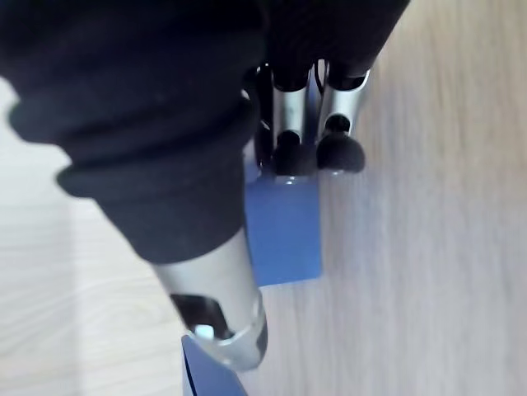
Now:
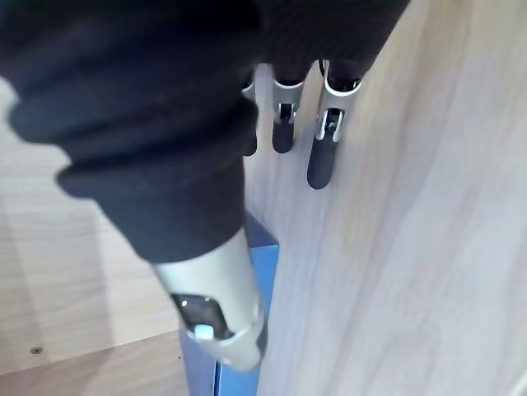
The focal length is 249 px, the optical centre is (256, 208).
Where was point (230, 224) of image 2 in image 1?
on the gripper
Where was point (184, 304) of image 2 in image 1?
on the gripper
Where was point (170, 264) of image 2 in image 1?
on the gripper
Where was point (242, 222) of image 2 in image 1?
on the gripper
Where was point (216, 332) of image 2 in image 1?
on the gripper
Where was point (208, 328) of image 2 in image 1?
on the gripper
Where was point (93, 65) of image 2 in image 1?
on the gripper
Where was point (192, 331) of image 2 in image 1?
on the gripper
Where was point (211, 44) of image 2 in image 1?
on the gripper
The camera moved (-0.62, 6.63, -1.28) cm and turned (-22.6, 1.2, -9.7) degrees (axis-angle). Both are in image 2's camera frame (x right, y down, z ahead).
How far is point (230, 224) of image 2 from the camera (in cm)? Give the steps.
Match in image 1: it moves with the camera, so can't triangulate
Depth: about 6.2 cm
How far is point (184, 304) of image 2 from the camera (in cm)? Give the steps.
Match in image 1: it moves with the camera, so can't triangulate
Depth: about 6.8 cm
